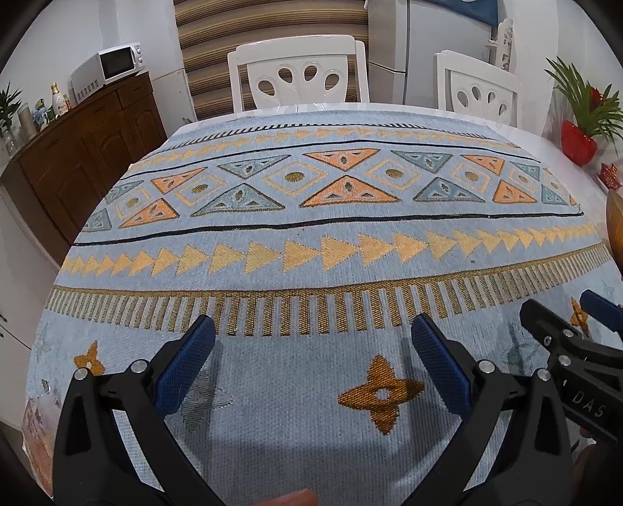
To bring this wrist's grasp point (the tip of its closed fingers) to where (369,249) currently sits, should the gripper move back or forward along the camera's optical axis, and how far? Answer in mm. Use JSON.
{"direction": "forward", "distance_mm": 36}

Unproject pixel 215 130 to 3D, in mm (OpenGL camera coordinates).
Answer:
(-172, 213, -370)

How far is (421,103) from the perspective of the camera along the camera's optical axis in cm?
91.8

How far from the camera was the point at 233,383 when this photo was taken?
0.362ft

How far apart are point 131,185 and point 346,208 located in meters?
0.289

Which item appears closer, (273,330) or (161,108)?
(273,330)

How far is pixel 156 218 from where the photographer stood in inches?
8.01

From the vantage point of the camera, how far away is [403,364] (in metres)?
0.113

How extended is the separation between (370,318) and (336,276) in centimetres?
3.6

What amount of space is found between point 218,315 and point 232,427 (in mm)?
69

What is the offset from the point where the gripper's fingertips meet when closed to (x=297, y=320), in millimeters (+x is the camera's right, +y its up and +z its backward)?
(-8, -6, -4)

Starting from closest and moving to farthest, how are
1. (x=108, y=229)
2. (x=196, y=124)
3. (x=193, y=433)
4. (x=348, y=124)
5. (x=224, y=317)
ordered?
(x=193, y=433), (x=224, y=317), (x=108, y=229), (x=348, y=124), (x=196, y=124)

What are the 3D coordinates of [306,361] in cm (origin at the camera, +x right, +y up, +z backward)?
(-0.3, -6.0, -11.9)

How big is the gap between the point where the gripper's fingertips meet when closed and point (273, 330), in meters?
0.025

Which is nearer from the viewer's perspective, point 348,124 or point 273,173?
point 273,173

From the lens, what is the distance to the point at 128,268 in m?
0.164

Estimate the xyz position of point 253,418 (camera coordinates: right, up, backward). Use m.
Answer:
(-0.030, -0.086, -0.098)

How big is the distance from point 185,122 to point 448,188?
1.957 metres

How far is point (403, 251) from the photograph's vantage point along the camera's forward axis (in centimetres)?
16.4

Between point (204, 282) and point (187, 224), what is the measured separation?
7.1 cm

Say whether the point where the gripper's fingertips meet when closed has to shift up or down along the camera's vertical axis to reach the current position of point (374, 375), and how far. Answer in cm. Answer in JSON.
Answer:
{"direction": "down", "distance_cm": 3.2}

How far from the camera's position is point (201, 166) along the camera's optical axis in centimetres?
26.1

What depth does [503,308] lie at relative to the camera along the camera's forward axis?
4.92 inches

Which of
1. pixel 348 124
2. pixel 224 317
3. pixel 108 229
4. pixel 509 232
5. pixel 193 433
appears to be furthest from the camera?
pixel 348 124

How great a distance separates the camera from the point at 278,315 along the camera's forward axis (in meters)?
0.137

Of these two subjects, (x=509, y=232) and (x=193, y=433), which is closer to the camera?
(x=193, y=433)

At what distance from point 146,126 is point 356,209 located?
1672 mm
